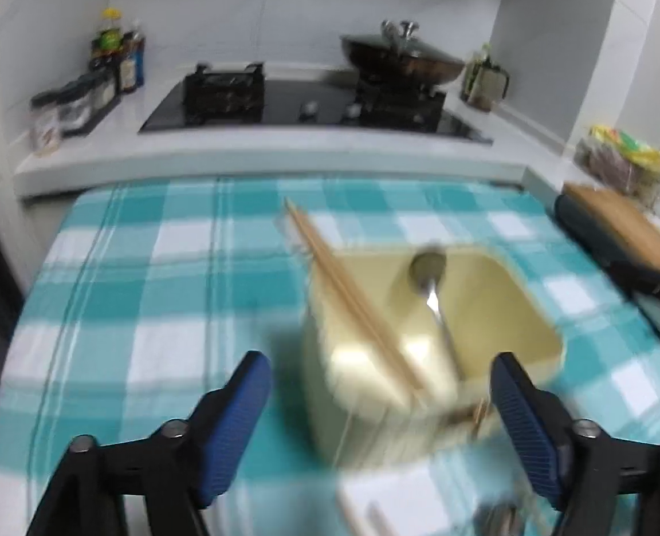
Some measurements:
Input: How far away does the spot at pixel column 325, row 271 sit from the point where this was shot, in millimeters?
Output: 231mm
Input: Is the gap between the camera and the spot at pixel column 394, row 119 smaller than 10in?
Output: no
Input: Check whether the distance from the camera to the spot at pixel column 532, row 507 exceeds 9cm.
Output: yes
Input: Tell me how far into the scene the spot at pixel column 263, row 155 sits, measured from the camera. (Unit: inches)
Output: 21.1in
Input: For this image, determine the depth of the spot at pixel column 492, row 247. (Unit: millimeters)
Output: 493mm
